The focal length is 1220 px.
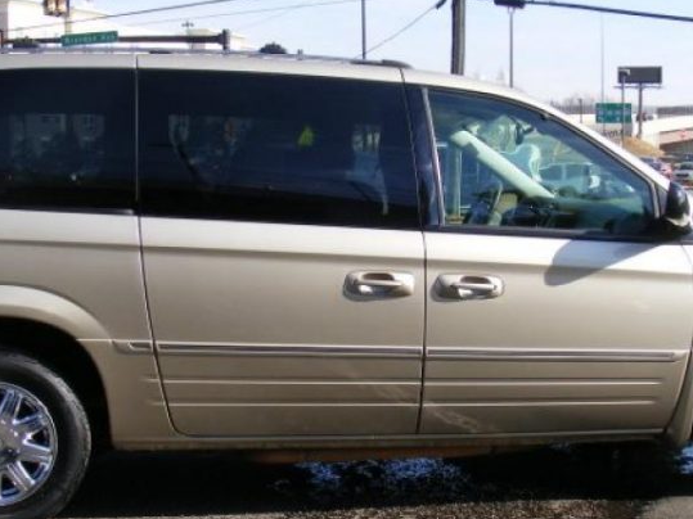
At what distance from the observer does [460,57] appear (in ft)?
98.1

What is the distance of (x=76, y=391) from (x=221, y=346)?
2.23 feet

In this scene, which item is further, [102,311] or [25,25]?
[25,25]

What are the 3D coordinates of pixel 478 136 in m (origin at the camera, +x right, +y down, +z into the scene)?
(0.58, -0.54, 5.44)

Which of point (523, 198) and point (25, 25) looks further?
point (25, 25)

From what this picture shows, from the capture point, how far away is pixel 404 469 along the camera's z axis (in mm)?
6255

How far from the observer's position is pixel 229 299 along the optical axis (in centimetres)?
498

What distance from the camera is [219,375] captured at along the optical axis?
16.5 ft

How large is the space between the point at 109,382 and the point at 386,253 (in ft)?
4.11

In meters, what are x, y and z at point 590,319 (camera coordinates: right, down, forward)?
(1.05, 0.26, 5.27)

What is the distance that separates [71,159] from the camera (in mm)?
5035

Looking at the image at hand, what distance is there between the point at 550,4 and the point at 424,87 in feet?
82.3

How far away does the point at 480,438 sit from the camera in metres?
5.35

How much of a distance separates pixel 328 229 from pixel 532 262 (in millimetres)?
888

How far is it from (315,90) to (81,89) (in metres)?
0.98

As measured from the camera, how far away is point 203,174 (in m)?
5.06

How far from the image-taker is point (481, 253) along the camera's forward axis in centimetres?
516

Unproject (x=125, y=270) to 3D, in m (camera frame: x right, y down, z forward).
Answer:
(-0.89, 0.04, 4.93)

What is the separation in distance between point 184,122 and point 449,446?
1804 mm

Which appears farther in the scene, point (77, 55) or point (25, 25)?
point (25, 25)

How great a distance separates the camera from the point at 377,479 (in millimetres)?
6053
